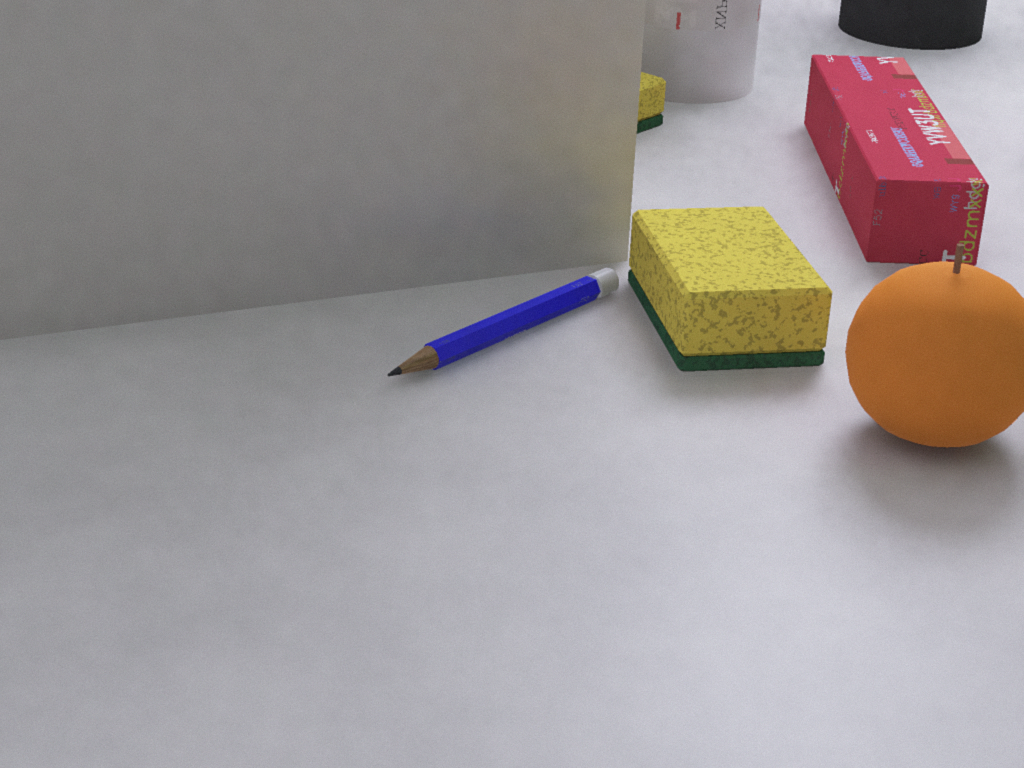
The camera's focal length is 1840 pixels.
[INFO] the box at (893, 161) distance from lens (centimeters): 80.5
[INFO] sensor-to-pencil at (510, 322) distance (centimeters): 71.1
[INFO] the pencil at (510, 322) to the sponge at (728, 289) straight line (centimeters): 8.6
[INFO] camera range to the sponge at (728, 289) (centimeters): 68.6
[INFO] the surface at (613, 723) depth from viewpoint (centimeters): 49.8
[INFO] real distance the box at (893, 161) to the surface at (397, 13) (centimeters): 23.8
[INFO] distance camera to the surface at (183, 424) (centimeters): 64.3
